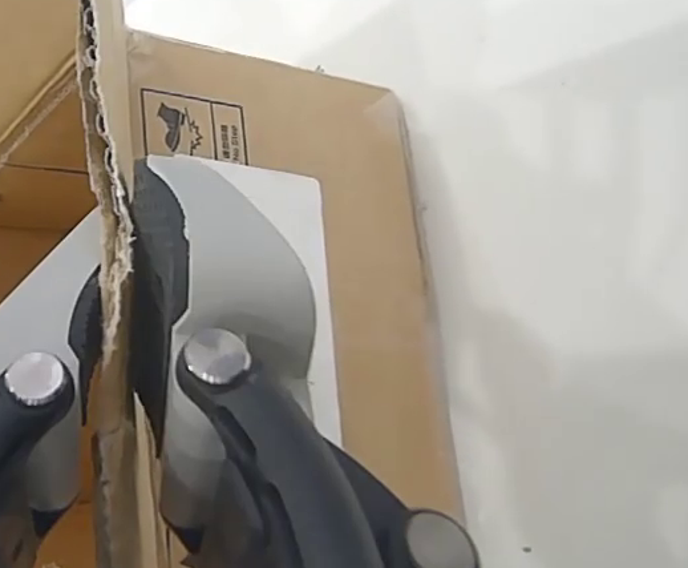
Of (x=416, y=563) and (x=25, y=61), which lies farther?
(x=25, y=61)

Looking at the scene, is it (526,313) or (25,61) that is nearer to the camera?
(25,61)

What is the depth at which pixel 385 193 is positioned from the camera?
0.300 metres

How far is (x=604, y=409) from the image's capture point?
0.276 m

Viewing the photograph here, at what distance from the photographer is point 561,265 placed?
11.17 inches

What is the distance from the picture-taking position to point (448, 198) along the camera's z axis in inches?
12.44

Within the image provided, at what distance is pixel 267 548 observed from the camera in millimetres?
79

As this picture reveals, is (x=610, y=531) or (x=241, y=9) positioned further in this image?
(x=241, y=9)

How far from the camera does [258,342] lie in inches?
3.80

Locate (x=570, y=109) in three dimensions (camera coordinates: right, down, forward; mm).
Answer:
(86, -68, 278)

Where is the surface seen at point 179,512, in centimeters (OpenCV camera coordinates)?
(-2.5, 3.5, 9.7)

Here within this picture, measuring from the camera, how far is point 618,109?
0.267m

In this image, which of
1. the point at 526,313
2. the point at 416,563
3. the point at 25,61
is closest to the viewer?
the point at 416,563

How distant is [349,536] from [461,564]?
0.014 m

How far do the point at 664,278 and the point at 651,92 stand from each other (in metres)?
0.066

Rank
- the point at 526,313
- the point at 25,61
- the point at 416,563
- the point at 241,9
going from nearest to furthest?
the point at 416,563, the point at 25,61, the point at 526,313, the point at 241,9

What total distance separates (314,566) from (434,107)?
0.905 feet

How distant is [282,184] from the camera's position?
0.792 ft

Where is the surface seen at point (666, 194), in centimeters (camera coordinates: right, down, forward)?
(11.0, -3.2, 25.9)

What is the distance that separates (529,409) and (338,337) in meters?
0.092

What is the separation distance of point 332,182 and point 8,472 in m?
0.203

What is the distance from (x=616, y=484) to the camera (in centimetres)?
27.4
